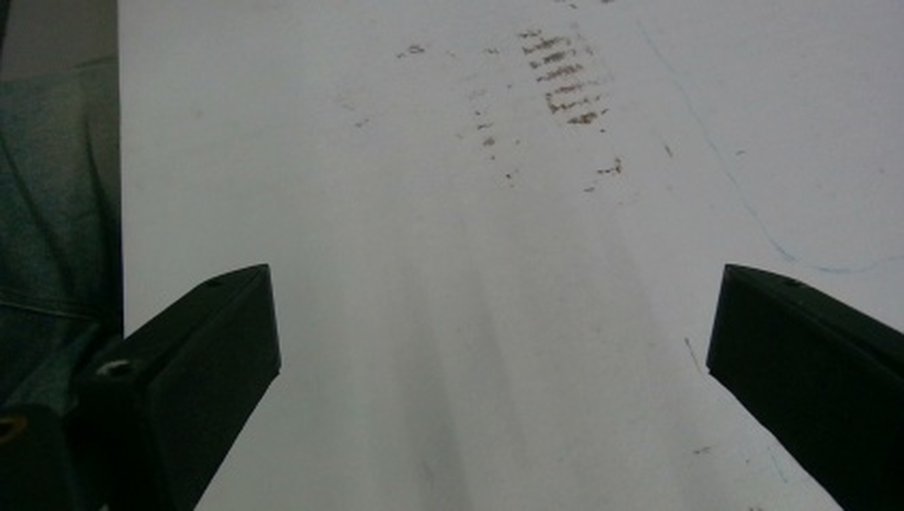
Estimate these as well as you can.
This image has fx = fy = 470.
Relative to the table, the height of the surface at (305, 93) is 0.0 cm.
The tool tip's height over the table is 9.8 cm.
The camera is 20.4 cm above the table.
